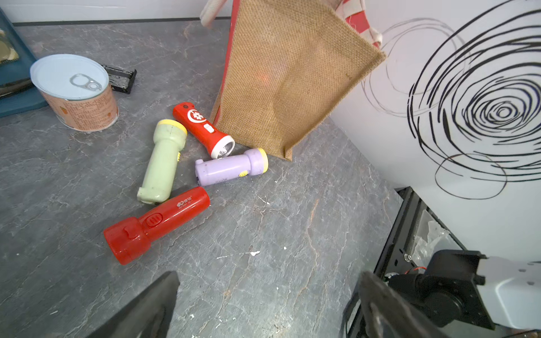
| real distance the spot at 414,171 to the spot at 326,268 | 15.3in |
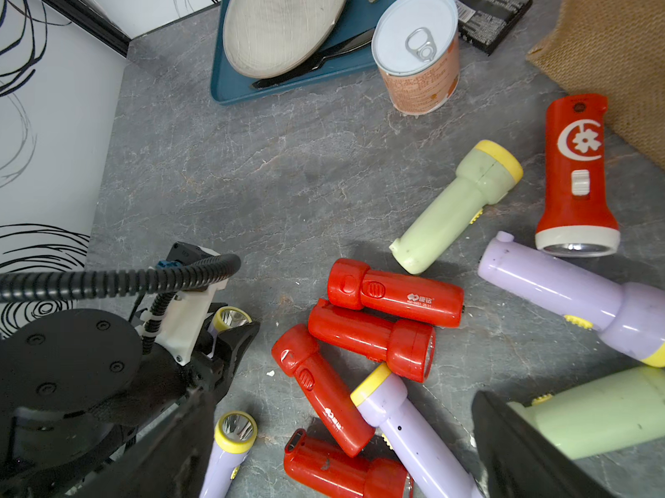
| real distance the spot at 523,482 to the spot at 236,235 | 14.8in |
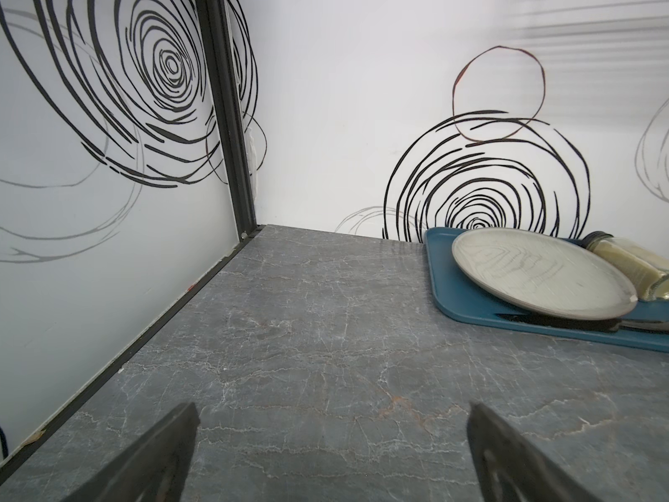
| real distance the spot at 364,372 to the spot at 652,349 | 11.7in |
